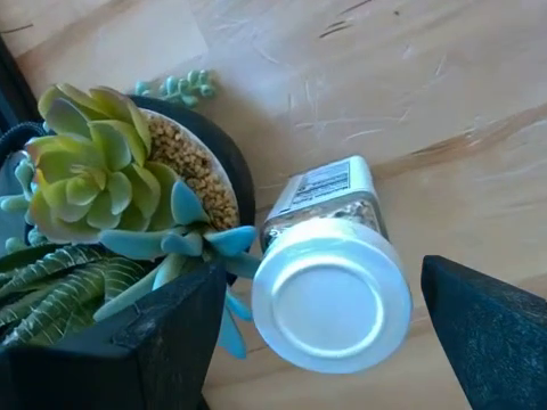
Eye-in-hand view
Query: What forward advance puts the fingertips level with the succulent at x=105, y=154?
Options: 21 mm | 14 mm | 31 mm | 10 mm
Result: 31 mm
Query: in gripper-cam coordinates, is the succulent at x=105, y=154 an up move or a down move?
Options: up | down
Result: up
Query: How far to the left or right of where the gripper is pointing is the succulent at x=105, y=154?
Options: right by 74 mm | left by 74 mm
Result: left by 74 mm
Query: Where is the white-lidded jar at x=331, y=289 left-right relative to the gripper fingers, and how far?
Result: Right by 2 mm
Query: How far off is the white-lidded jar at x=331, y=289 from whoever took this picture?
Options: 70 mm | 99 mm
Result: 99 mm
